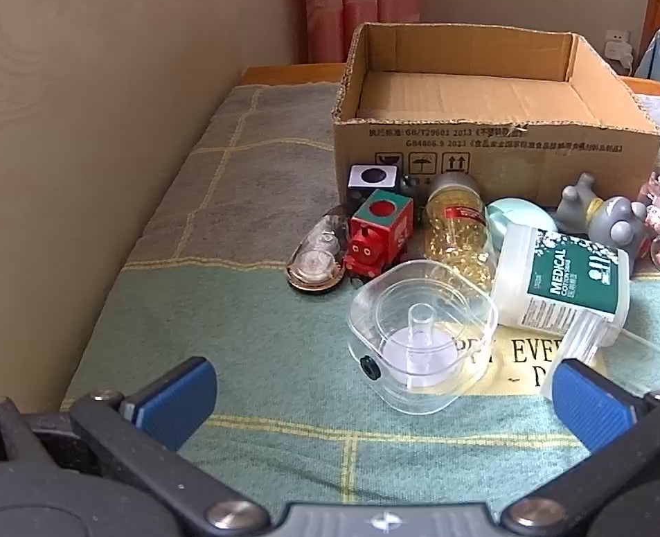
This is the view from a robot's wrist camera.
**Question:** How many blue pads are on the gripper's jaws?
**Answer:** Two blue pads

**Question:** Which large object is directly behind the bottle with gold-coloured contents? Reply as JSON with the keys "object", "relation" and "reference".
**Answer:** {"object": "cardboard box", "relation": "behind", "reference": "bottle with gold-coloured contents"}

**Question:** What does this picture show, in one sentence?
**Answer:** A robot gripper is facing a cloth-covered table with a cluster of small toys and clear containers in front of an open box.

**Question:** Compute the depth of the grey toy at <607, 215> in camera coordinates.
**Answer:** approximately 32.2 cm

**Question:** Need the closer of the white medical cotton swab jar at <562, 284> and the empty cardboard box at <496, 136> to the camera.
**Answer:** the white medical cotton swab jar

